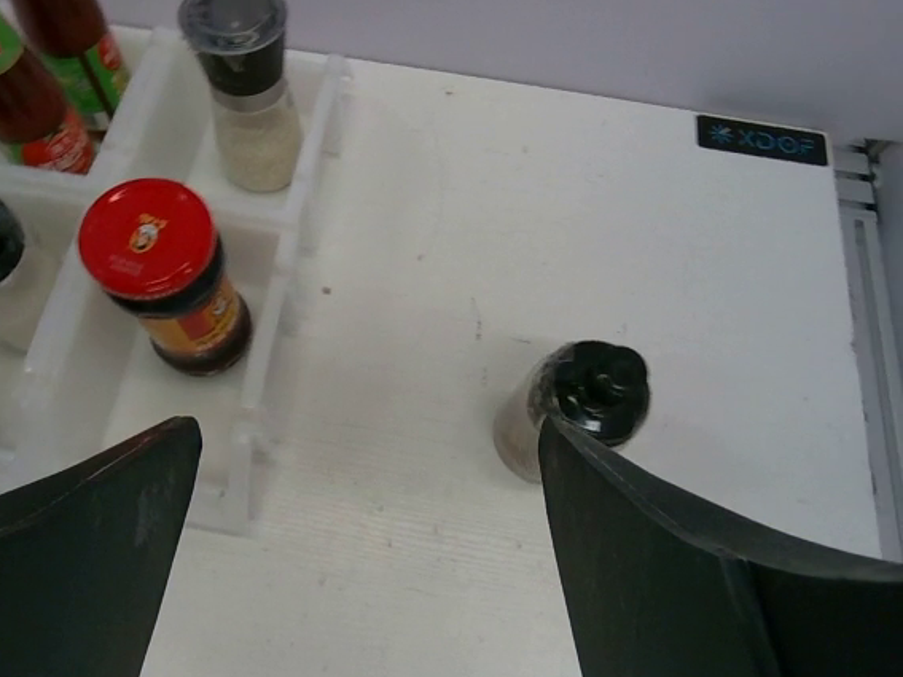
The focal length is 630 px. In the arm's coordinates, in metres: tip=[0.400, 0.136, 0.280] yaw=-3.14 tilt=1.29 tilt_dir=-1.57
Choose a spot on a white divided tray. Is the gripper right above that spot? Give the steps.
White divided tray: pixel (91, 384)
Spot straight below the gripper: (376, 554)
Gap right in the picture ≈ -0.180 m
Gap up in the picture ≈ 0.094 m
Picture right, in the arm's axes = (cos(yaw), sin(yaw)) = (cos(-3.14), sin(-3.14)) = (-1.000, -0.002)
Picture up, in the arm's axes = (-sin(yaw), cos(yaw)) = (0.002, -1.000)
Move = gap right × picture right + gap up × picture up = -0.180 × (-1.000, -0.002) + 0.094 × (0.002, -1.000) = (0.180, -0.094) m
Goal = tip + move = (0.400, 0.136) + (0.180, -0.094) = (0.580, 0.042) m
Distance to move = √(0.180² + (-0.094)²) = 0.203 m
Lined up (within 0.02 m)? 0.203 ≥ 0.02, so no
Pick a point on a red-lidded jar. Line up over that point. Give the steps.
Red-lidded jar: pixel (150, 246)
Spot straight below the gripper: (376, 554)
Gap right in the picture ≈ -0.112 m
Gap up in the picture ≈ 0.127 m
Picture right, in the arm's axes = (cos(yaw), sin(yaw)) = (cos(-3.14), sin(-3.14)) = (-1.000, -0.002)
Picture up, in the arm's axes = (-sin(yaw), cos(yaw)) = (0.002, -1.000)
Move = gap right × picture right + gap up × picture up = -0.112 × (-1.000, -0.002) + 0.127 × (0.002, -1.000) = (0.112, -0.127) m
Goal = tip + move = (0.400, 0.136) + (0.112, -0.127) = (0.512, 0.009) m
Distance to move = √(0.112² + (-0.127)²) = 0.169 m
Lined up before moving (within 0.02 m)? 0.169 ≥ 0.02, so no
